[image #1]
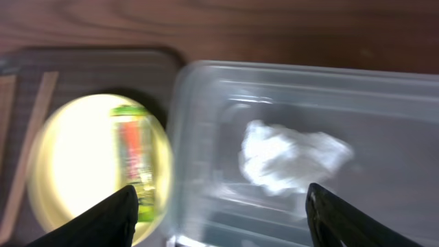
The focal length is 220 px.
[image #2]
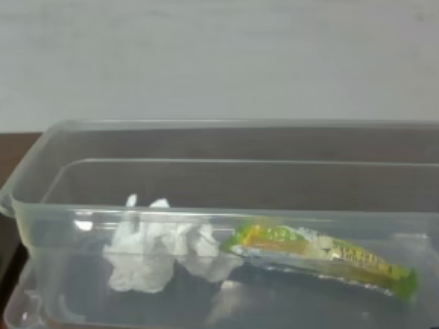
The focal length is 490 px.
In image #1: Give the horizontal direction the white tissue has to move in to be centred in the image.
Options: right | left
left
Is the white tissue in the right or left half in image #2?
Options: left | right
left
